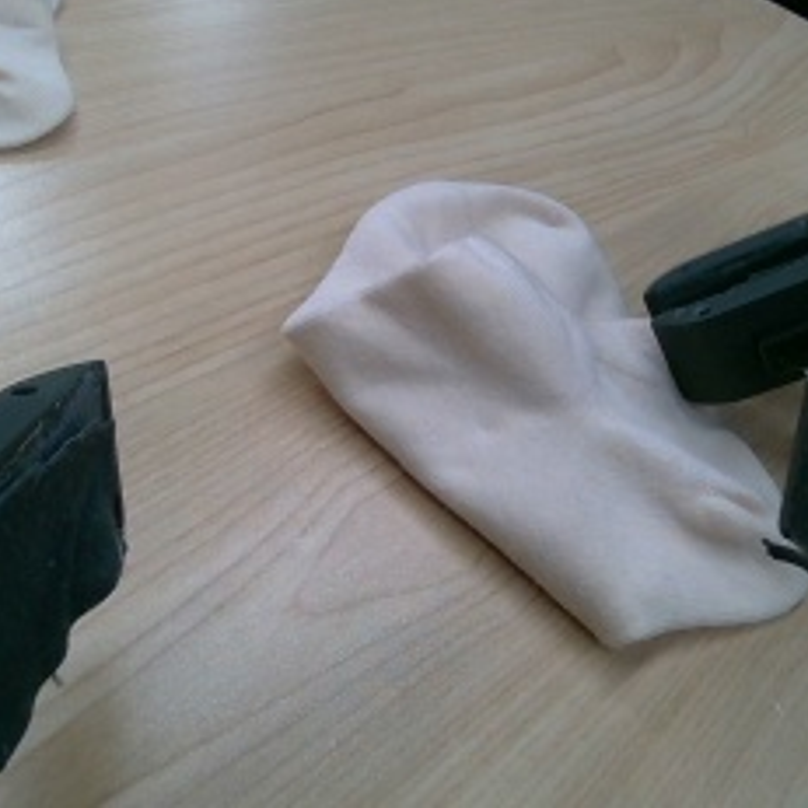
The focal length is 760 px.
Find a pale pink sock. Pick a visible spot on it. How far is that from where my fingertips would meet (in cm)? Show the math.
Where the fingertips would meet: pixel (439, 439), depth ≈ 11.4 cm
Pale pink sock: pixel (508, 390), depth ≈ 14.6 cm
Forward = object depth − fingertip depth = 14.6 − 11.4 = 3.2 cm
Right of the fingertips ≈ 1.6 cm
Down from the fingertips ≈ -0.7 cm
Distance = √(forward² + right² + down²) = √(3.2² + 1.6² + (-0.7)²) = 3.6 cm
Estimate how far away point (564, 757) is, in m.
0.12
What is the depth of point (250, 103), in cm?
23.1
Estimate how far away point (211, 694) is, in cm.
11.3
